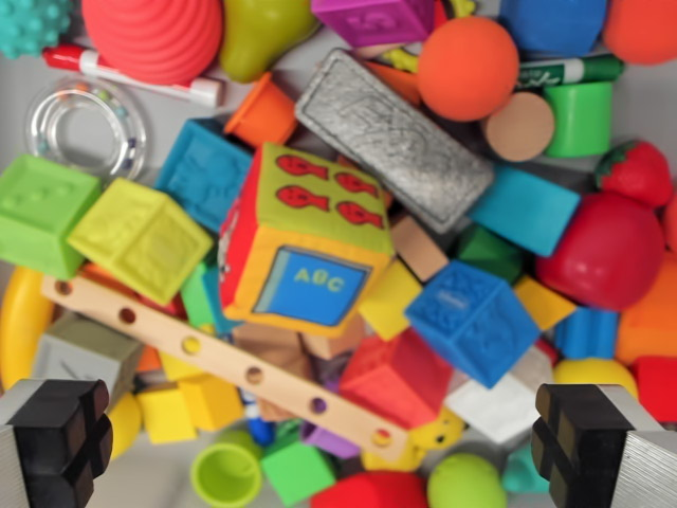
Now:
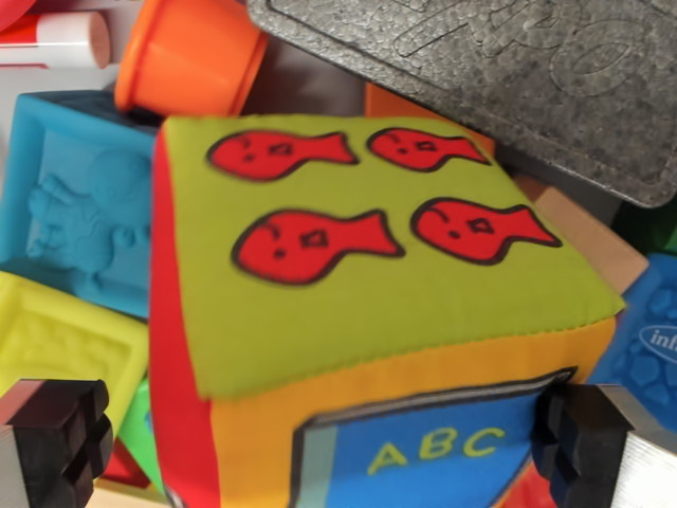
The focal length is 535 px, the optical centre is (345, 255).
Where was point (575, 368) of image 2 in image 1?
[372, 268]
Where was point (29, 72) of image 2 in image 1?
[177, 99]
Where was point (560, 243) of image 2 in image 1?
[383, 229]
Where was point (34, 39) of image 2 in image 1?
[189, 88]
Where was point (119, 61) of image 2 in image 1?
[224, 107]
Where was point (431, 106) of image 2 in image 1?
[361, 168]
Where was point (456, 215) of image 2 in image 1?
[353, 208]
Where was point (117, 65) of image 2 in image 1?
[223, 109]
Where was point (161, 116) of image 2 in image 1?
[242, 142]
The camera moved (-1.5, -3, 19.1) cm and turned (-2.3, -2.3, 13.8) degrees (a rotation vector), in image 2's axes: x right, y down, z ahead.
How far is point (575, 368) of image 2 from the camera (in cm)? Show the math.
Same point in image 1: (372, 268)
Lens distortion: small
Without the rotation = (372, 268) rotated by (2.3, 2.3, -13.8) degrees = (393, 237)
Disparity in x = 393 − 575 = -182 px
Pixels from centre = 393 − 345 = 48 px
Depth = (focal length × move right − pixels from centre × move ahead) ÷ disparity = (535 × (-1.5) − 48 × 19.1) ÷ (-182) = (-802.5 − 916.8) ÷ (-182) = -1719.3 ÷ (-182) = 9.4 cm
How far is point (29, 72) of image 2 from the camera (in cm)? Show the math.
Same point in image 1: (177, 99)
Lens distortion: small
Without the rotation = (177, 99) rotated by (2.3, 2.3, -13.8) degrees = (164, 120)
Disparity in x = 164 − 29 = 135 px
Pixels from centre = 164 − 345 = -181 px
Depth = (focal length × move right − pixels from centre × move ahead) ÷ disparity = (535 × (-1.5) − (-181) × 19.1) ÷ 135 = (-802.5 − (-3457.1)) ÷ 135 = 2654.6 ÷ 135 = 19.7 cm
